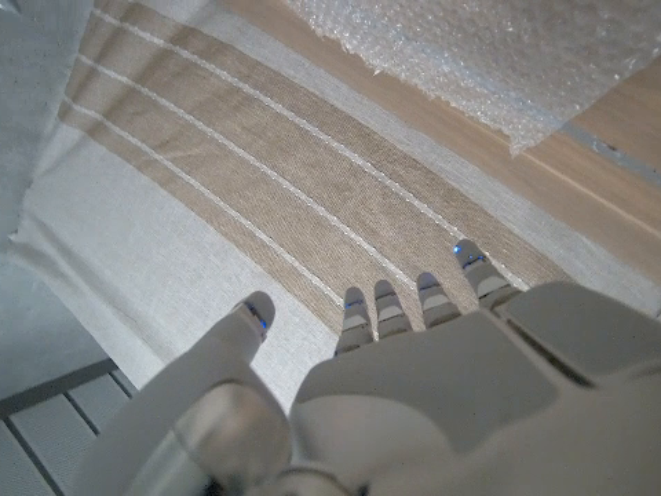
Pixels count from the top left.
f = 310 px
In terms of distance to the camera, between the bubble wrap at pixel (508, 69) and the point at (210, 208) the larger belongs to the point at (210, 208).
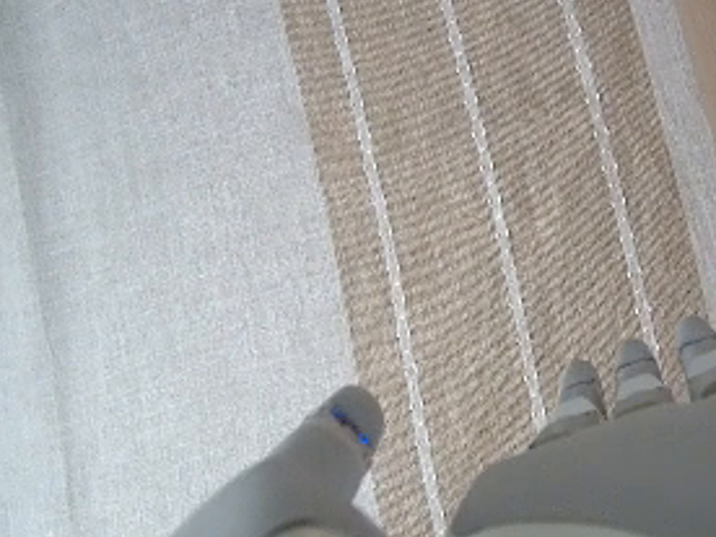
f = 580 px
In terms of distance to the camera, between the point at (408, 273) and the point at (45, 105) the larger belongs to the point at (45, 105).
